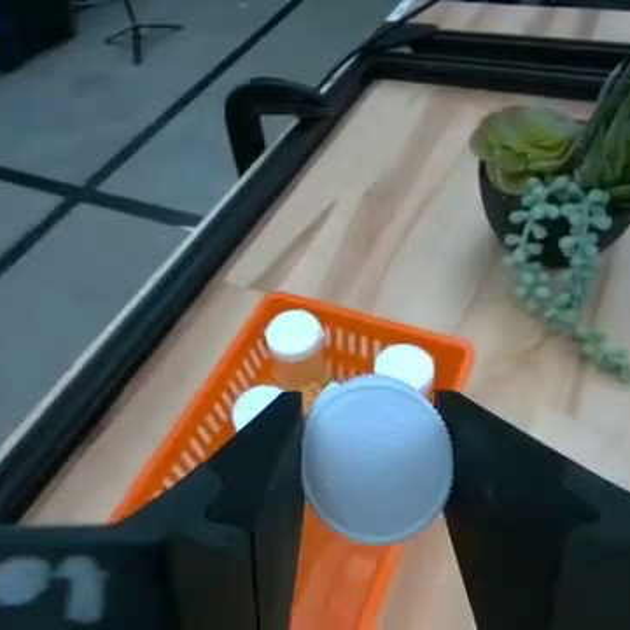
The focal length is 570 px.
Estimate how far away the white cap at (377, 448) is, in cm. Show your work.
Actual span ≈ 2.7 cm
Edge pixels: (377, 375), (377, 545)
Apparent span = 545 − 375 = 170 px
Distance = focal length × actual span / apparent span = 570 × 2.7 / 170 = 9.1 cm
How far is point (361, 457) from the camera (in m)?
0.090
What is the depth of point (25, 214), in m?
1.859
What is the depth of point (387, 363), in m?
0.254
